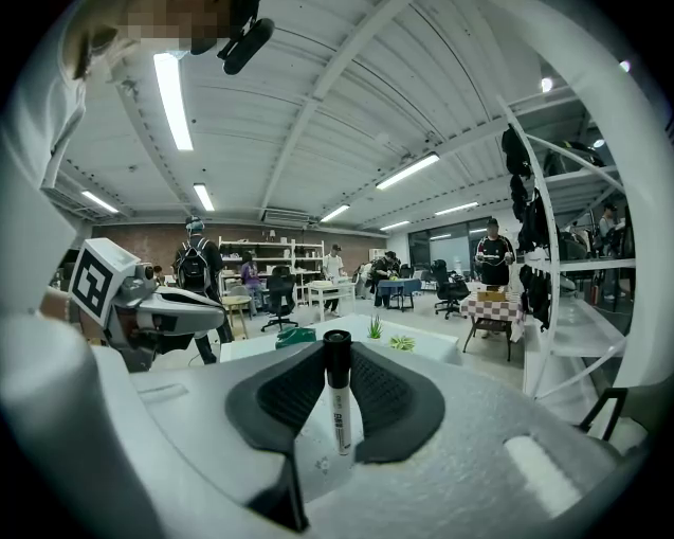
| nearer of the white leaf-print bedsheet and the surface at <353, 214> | not visible |
| depth at the surface at <367, 177> | 2.86 meters |
| estimated depth of the white pen | 0.11 meters |
